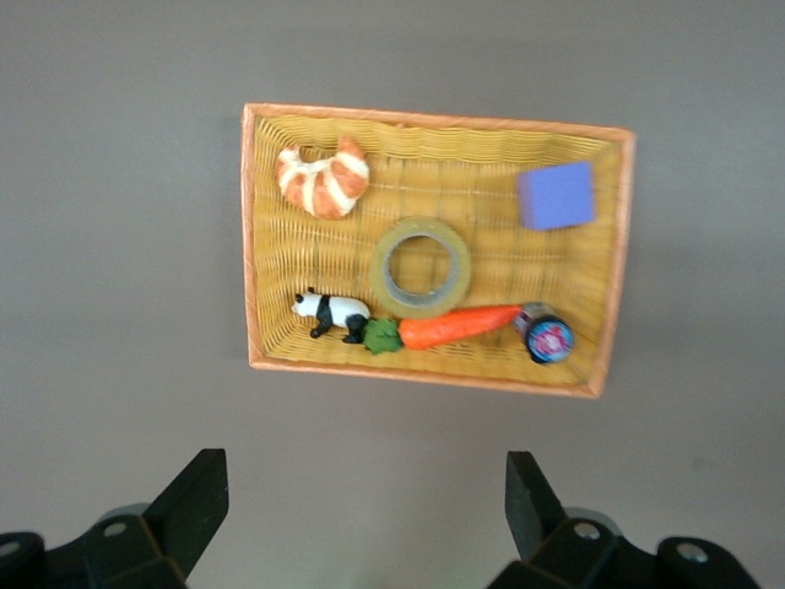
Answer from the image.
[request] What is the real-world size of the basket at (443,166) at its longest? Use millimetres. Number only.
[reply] 400
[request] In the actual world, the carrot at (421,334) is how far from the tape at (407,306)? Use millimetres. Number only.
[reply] 38
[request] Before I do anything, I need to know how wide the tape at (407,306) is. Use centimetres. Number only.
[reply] 11.1
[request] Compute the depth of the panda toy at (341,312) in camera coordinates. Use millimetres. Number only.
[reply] 549
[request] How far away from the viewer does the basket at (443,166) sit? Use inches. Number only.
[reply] 21.4
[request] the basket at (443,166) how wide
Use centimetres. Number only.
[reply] 27.9
